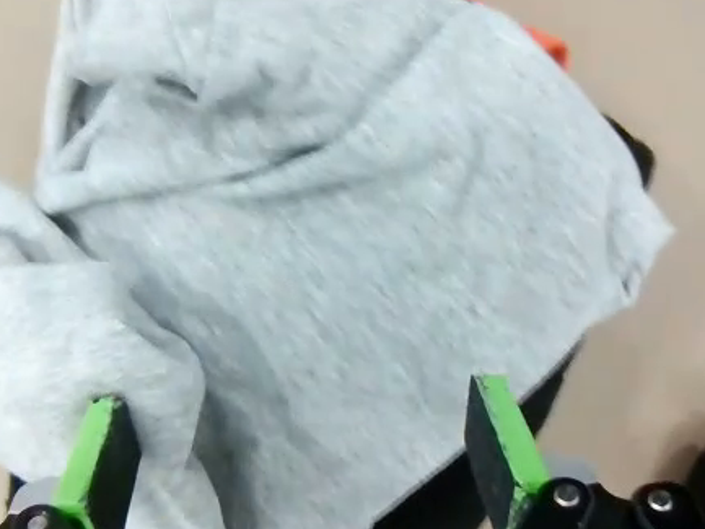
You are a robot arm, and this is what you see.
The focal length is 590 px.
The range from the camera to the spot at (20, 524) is 85 mm.
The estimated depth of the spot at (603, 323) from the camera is 269 mm.
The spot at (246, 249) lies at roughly 149 mm from the camera.
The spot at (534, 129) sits 139 mm from the camera.
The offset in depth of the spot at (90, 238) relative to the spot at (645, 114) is -90 mm.
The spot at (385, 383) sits 154 mm from the camera.
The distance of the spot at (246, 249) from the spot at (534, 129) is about 79 mm.
